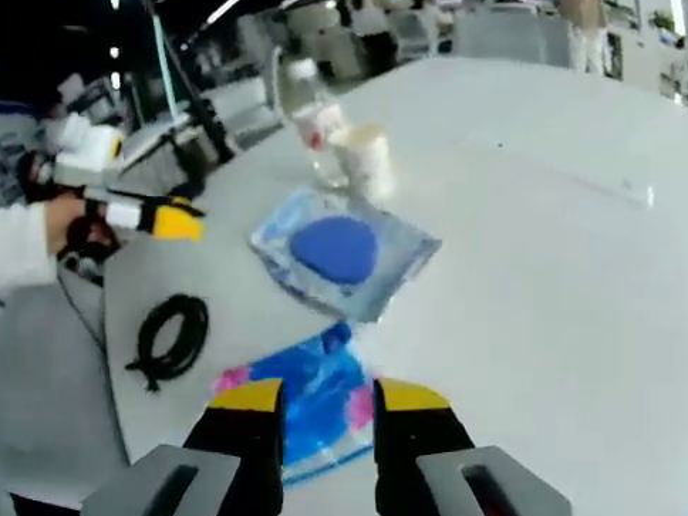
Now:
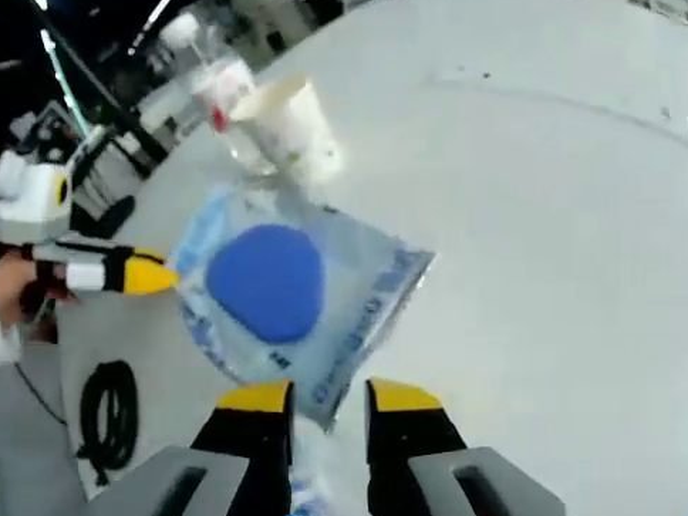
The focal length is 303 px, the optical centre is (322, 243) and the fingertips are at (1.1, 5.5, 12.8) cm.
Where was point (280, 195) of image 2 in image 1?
[350, 201]
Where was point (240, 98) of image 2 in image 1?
[335, 130]
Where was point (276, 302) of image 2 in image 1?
[343, 259]
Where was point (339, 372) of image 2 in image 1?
[382, 300]
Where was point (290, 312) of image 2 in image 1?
[353, 265]
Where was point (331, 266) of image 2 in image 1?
[383, 244]
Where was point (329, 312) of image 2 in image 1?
[379, 267]
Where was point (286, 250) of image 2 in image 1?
[352, 232]
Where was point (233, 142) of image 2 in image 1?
[318, 158]
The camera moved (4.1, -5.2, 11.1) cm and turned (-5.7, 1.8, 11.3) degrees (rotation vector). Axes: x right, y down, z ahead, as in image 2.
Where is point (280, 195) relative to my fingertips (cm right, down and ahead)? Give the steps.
Same point in image 1: (350, 201)
Lens distortion: small
Corrected for the turn = (350, 201) rotated by (5.7, -1.8, -11.3) degrees = (329, 166)
Shift in x = 329 - 280 = 49 px
Pixels from centre = 329 - 322 = 7 px
Depth = (focal length * move right - pixels from centre * move ahead) / shift = (303 * 4.1 - 7 * 11.1) / 49 = (1242.3 - 77.7) / 49 = 1164.6 / 49 = 23.8 cm
Right of the camera = (x - centre x) * depth / focal length = (280 - 322) * 23.8 / 303 = -3.3 cm
Down from the camera = (y - centre y) * depth / focal length = (195 - 243) * 23.8 / 303 = -3.8 cm
From the fingertips = (right, down, depth) - fingertips = (-3.3, -3.8, 23.8) - (1.1, 5.5, 12.8) = (-4.4, -9.3, 11.0) cm
Would the fingertips close on that exact spot? no
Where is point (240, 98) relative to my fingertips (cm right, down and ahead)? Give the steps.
Same point in image 1: (335, 130)
Lens distortion: too large to triangulate
Estimated depth ≈ 22.9 cm
Right of the camera ≈ -6.9 cm
Down from the camera ≈ -12.3 cm
From the fingertips = (right, down, depth) - fingertips = (-6.9, -12.3, 22.9) - (1.1, 5.5, 12.8) = (-8.0, -17.8, 10.1) cm
Would the fingertips close on that exact spot? no
